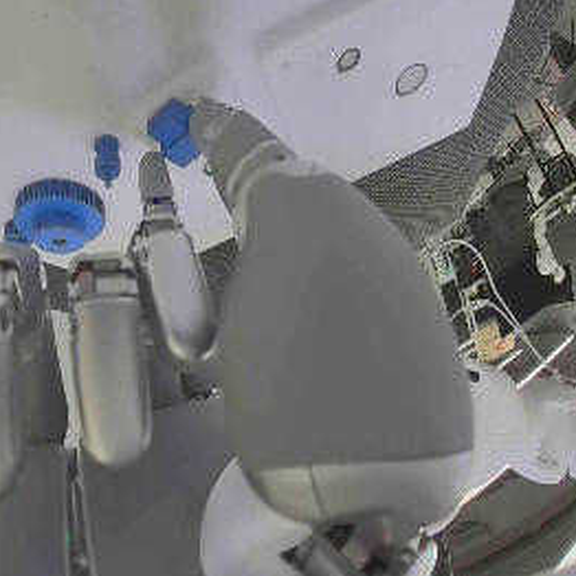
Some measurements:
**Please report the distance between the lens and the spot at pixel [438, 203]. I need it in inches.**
About 16.8 in.

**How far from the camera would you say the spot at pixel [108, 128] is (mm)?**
About 122 mm.

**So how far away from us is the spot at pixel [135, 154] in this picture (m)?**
About 0.144 m.

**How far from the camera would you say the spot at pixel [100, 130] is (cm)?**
About 12.0 cm.

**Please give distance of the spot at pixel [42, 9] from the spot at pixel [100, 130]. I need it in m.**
About 0.063 m.

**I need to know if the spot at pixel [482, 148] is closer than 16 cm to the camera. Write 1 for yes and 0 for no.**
0

